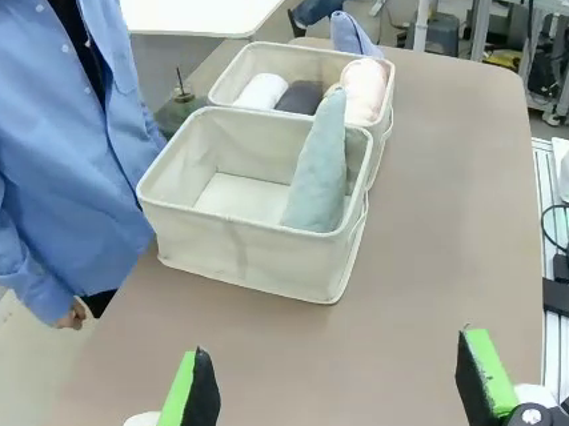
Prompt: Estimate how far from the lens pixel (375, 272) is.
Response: About 0.677 m.

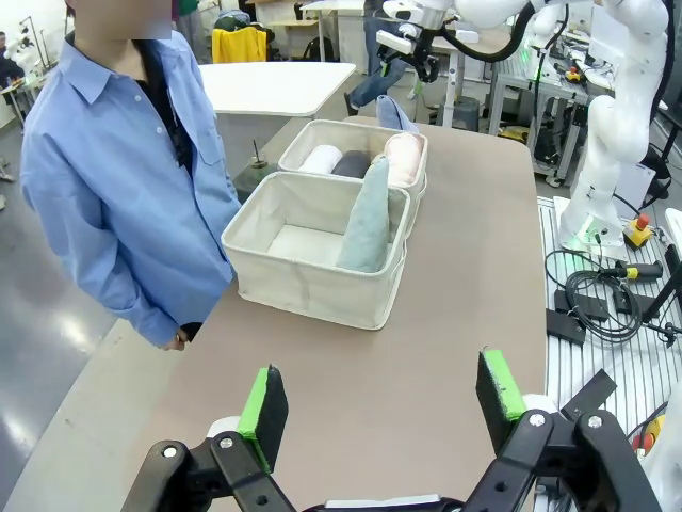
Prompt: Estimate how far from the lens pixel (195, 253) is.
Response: About 0.662 m.

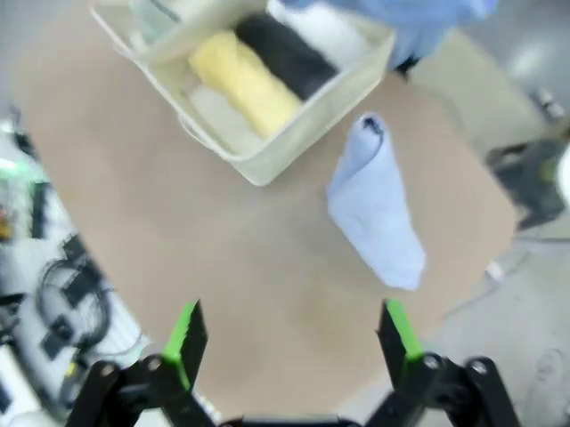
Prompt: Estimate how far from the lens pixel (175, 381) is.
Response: About 0.088 m.

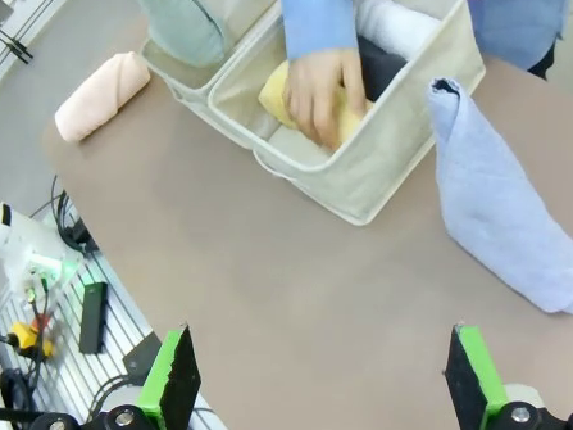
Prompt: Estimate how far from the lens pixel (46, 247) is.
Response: About 0.971 m.

